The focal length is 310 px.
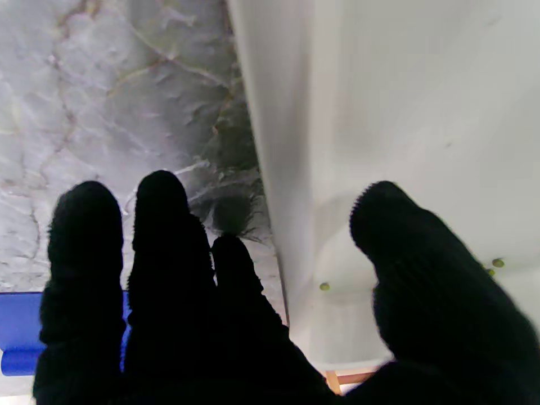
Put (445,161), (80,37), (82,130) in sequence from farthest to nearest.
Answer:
(445,161), (82,130), (80,37)

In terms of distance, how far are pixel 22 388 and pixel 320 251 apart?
0.43 m

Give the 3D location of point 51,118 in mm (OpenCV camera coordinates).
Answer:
(-68, -26, 88)

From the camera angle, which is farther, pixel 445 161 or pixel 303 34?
pixel 445 161

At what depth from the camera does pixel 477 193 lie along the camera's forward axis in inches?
5.76

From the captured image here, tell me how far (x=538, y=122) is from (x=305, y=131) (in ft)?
0.27

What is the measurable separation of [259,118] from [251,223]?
58 mm

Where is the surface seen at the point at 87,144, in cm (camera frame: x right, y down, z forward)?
(-6.1, -2.0, 9.7)

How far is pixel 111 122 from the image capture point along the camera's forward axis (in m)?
0.09

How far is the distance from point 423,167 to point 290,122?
6.1cm

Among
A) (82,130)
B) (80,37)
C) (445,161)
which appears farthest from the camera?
(445,161)

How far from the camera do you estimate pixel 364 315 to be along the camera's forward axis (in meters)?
0.22

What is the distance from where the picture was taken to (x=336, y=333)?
21.4 centimetres

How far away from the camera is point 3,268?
0.14 meters

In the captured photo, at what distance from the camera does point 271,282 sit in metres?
0.19

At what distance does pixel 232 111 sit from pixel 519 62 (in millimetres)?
86

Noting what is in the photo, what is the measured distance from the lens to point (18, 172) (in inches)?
3.99

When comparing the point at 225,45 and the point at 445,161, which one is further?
the point at 445,161

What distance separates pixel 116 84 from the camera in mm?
84

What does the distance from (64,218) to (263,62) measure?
7.1cm

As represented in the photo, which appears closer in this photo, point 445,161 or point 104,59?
point 104,59

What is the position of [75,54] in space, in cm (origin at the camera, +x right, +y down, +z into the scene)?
(-5.1, -3.9, 7.6)

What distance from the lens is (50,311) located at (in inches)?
3.05
